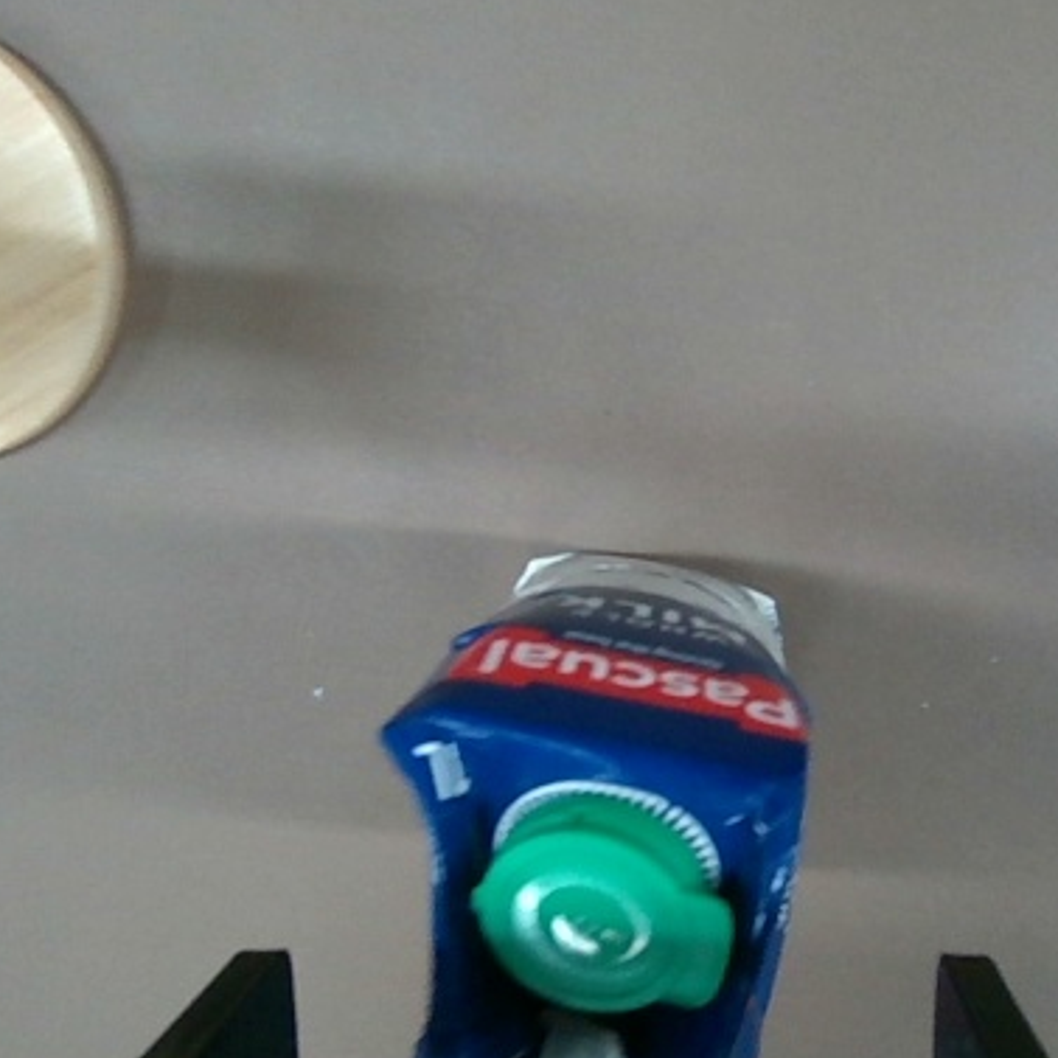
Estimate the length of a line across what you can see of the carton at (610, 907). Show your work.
Actual span ≈ 5.0 cm
Endpoints: (434, 882), (784, 933)
Span in the image = √((784 − 434)² + (933 − 882)²) = 354 px
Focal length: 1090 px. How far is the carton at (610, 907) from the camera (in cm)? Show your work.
Distance from the camera = focal length × actual span / span in the image = 1090 × 5.0 / 354 = 15.4 cm
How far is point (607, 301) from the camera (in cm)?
31.6
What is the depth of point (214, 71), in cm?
30.1
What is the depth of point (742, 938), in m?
0.15
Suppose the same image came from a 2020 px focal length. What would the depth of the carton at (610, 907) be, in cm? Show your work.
Distance from the camera = focal length × actual span / span in the image = 2020 × 5.0 / 354 = 28.5 cm
